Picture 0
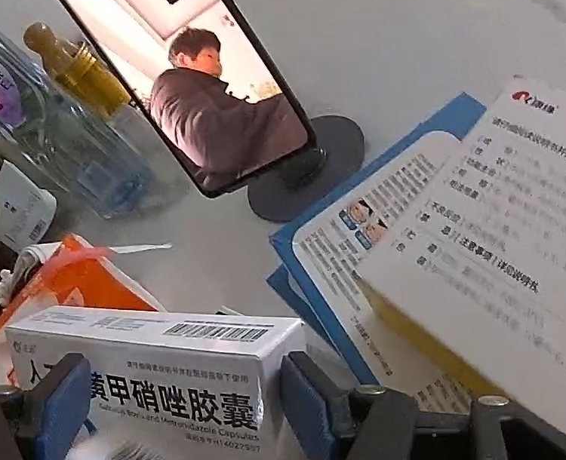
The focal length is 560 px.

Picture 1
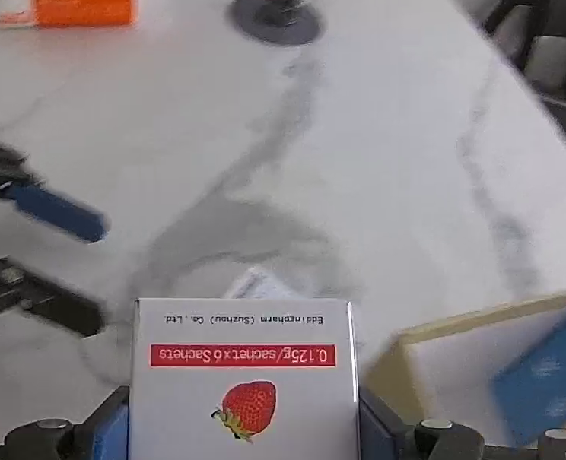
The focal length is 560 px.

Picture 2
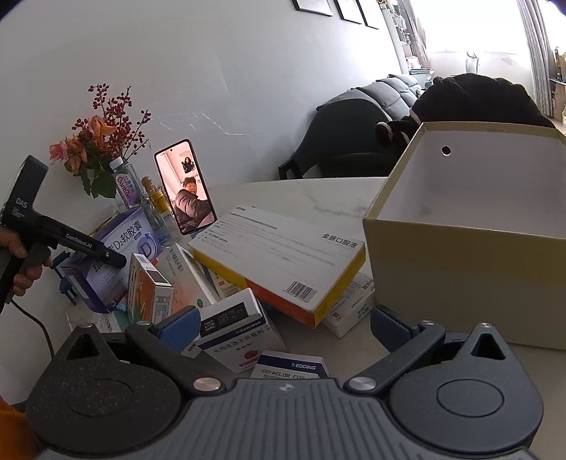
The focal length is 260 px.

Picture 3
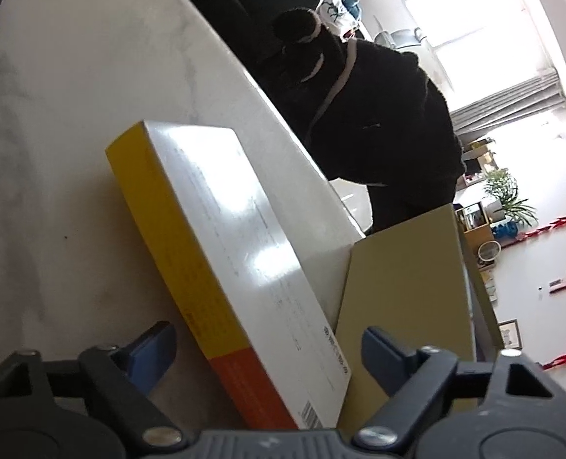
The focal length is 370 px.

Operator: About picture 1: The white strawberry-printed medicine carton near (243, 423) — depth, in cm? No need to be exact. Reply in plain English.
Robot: I'd say 12 cm.
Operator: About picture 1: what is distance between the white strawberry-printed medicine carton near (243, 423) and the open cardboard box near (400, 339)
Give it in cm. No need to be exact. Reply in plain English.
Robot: ~10 cm
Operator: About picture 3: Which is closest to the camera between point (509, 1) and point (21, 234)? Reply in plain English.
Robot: The nearer one is point (21, 234).
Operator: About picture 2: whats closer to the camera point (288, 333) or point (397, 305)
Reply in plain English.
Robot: point (397, 305)
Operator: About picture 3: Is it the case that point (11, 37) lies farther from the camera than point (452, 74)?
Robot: no
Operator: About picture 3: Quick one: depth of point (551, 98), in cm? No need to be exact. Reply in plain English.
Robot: Depth: 349 cm.
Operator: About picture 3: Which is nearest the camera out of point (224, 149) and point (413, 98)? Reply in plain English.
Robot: Point (224, 149) is closest.
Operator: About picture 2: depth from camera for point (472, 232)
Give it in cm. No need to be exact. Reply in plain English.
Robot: Roughly 14 cm.
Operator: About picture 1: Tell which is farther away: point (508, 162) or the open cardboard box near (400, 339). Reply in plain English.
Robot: point (508, 162)
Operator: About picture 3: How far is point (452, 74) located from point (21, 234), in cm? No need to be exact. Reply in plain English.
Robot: Roughly 477 cm.
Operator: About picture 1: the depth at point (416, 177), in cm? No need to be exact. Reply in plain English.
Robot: 42 cm, roughly.
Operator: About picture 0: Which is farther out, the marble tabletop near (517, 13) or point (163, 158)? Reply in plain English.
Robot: It's point (163, 158).
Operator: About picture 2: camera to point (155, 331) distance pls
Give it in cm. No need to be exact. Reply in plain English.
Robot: Roughly 9 cm from the viewpoint.
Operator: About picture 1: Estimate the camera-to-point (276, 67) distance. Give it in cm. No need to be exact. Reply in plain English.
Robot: 46 cm.
